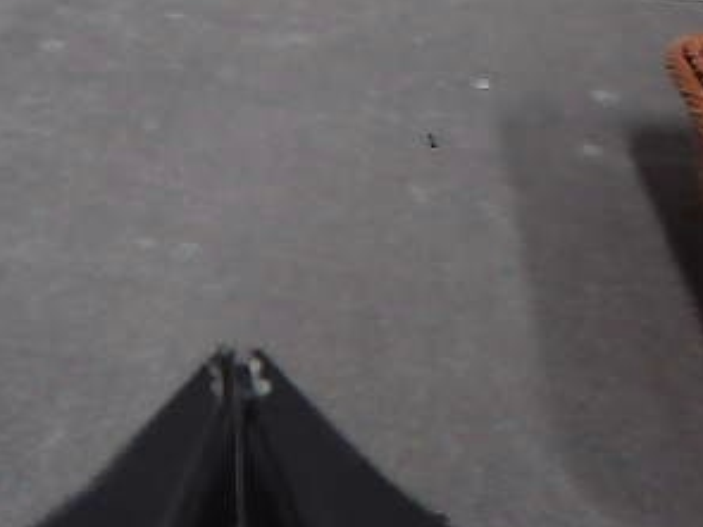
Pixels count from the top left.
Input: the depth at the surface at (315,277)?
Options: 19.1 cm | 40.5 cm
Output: 40.5 cm
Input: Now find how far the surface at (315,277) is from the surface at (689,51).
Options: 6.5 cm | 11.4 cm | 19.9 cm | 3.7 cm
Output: 19.9 cm
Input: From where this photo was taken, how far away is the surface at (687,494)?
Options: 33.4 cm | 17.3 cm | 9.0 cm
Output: 33.4 cm
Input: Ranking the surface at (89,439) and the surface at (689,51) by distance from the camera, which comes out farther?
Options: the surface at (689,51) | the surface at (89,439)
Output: the surface at (689,51)
